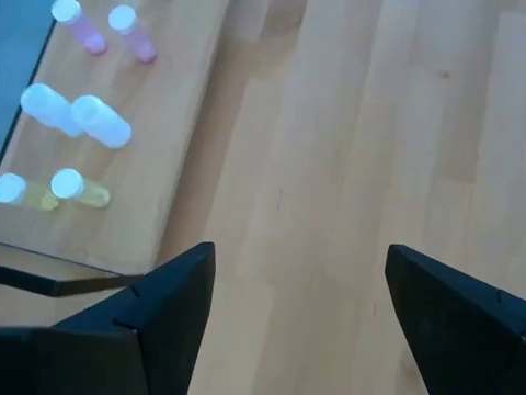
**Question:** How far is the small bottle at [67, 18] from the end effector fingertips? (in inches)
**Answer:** 14.8

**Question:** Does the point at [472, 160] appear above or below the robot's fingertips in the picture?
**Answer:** above

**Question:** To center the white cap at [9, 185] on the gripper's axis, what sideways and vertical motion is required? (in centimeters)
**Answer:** left: 24.6, down: 4.0

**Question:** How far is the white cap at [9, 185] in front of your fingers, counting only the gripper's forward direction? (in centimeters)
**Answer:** 20.4

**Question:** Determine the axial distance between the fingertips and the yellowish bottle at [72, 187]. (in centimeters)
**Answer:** 20.2

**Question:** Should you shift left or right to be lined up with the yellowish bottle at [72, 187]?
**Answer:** left

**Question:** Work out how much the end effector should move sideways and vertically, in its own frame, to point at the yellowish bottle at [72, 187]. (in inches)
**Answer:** left: 7.3, down: 1.6

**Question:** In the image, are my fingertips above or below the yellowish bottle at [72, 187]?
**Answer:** below

